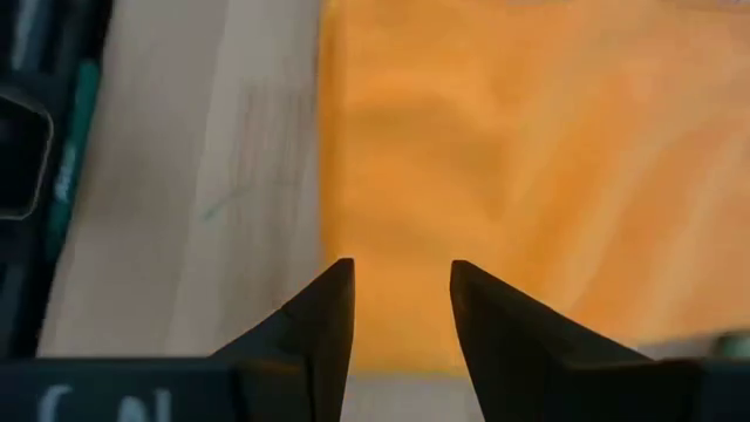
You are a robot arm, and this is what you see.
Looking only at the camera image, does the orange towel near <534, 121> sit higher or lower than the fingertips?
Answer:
higher
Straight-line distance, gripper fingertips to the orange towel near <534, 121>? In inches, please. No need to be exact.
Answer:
5in
